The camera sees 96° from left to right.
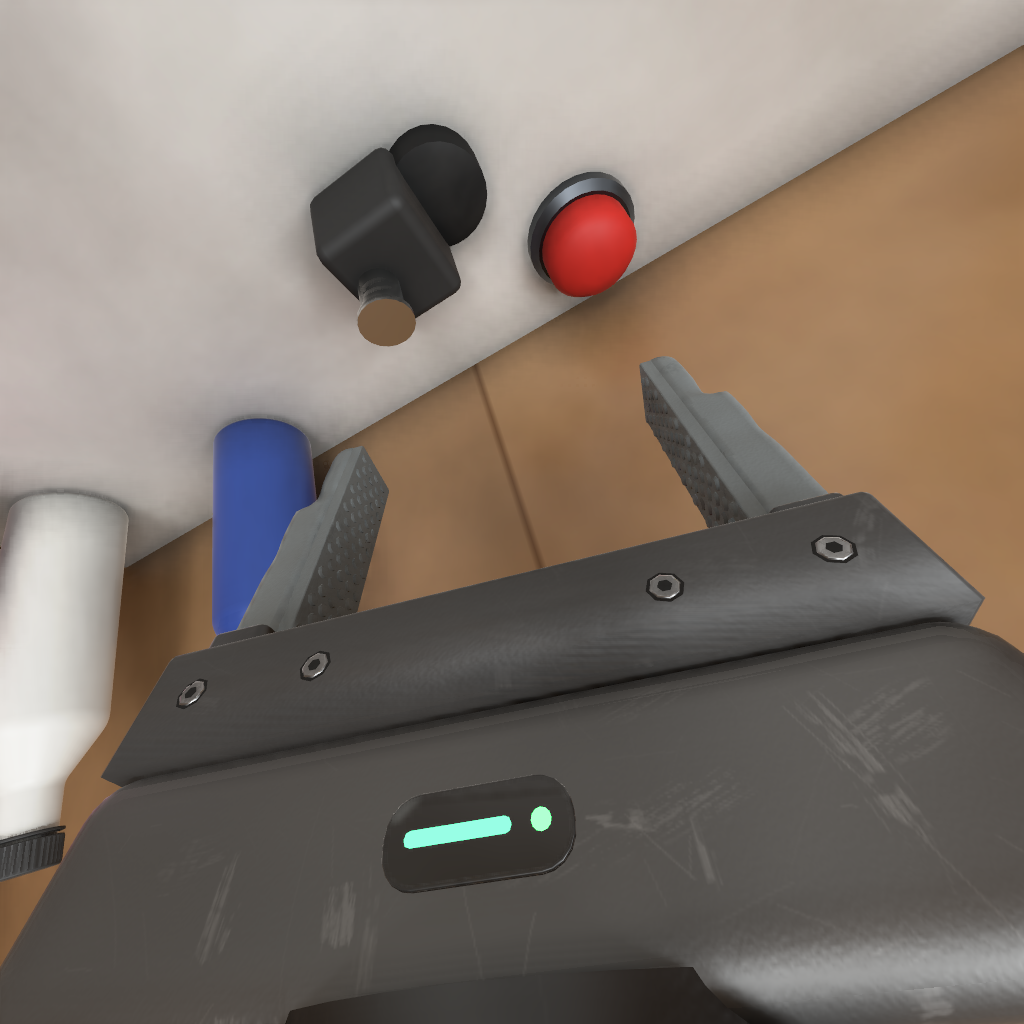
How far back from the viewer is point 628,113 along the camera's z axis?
224 mm

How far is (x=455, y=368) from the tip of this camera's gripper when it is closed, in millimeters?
210

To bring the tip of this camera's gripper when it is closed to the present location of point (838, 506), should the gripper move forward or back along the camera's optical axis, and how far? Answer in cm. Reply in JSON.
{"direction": "back", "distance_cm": 8.9}

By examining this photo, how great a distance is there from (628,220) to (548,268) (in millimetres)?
48

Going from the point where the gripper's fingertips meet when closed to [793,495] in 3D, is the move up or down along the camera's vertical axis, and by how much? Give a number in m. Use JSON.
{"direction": "down", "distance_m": 0.023}

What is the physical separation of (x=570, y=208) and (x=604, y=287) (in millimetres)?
47

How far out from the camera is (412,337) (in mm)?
305

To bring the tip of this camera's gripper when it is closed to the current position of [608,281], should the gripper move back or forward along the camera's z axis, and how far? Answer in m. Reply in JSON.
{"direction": "forward", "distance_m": 0.118}

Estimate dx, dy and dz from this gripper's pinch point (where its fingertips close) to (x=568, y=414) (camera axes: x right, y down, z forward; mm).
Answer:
(39, -37, 145)

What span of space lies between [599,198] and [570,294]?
49 millimetres

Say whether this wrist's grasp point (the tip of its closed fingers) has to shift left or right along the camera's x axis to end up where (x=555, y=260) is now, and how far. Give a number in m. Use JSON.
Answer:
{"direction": "right", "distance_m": 0.027}

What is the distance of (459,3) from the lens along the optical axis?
0.575ft

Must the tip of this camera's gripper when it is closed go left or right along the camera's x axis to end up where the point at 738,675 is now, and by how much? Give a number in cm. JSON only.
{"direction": "right", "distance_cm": 2.6}

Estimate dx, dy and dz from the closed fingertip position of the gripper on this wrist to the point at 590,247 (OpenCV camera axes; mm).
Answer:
(45, -116, 95)

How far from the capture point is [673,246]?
29.9 cm

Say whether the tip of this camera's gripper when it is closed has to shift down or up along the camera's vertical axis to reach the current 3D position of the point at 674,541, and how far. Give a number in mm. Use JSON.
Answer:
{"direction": "down", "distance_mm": 31}

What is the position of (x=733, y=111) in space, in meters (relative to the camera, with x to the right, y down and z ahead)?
(0.114, -0.207, 0.237)

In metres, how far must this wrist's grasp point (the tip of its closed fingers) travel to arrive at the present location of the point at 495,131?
0.166

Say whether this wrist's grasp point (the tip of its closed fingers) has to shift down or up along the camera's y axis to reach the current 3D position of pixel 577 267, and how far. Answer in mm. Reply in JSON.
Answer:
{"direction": "up", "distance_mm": 109}

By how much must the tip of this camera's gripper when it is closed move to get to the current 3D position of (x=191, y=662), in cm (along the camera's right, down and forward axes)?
(-5.0, 5.1, -7.6)
